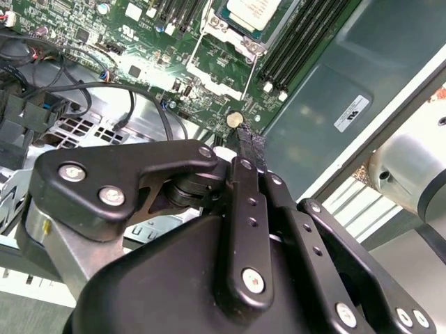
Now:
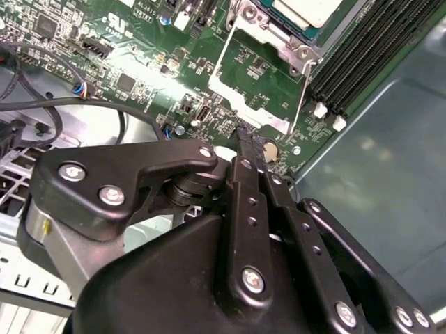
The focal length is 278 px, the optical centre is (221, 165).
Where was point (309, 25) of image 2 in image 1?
[254, 29]
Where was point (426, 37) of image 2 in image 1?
[337, 34]
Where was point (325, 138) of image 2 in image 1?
[277, 109]
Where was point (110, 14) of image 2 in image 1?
[124, 25]
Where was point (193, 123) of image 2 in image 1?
[181, 98]
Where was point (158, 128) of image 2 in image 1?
[158, 103]
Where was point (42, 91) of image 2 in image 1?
[77, 79]
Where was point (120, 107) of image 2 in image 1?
[131, 88]
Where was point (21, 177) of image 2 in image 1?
[66, 136]
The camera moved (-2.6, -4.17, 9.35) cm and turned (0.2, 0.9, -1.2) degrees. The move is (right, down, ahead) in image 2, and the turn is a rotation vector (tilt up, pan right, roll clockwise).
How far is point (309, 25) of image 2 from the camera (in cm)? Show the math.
Match in image 1: (254, 29)
Lens distortion: small
Corrected for the turn = (254, 29) rotated by (-0.2, -0.9, 1.2) degrees = (252, 31)
Disparity in x = 252 - 309 = -57 px
Pixels from centre = 252 - 221 = 31 px
Depth = (focal length × move right - pixels from centre × move ahead) / disparity = (278 × (-2.6) - 31 × 9.35) / (-57) = (-722.8 - 289.85) / (-57) = -1012.65 / (-57) = 17.8 cm
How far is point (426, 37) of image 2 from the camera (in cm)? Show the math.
Match in image 1: (337, 34)
Lens distortion: small
Corrected for the turn = (337, 34) rotated by (-0.2, -0.9, 1.2) degrees = (334, 38)
Disparity in x = 334 - 426 = -92 px
Pixels from centre = 334 - 221 = 113 px
Depth = (focal length × move right - pixels from centre × move ahead) / disparity = (278 × (-2.6) - 113 × 9.35) / (-92) = (-722.8 - 1056.55) / (-92) = -1779.35 / (-92) = 19.3 cm
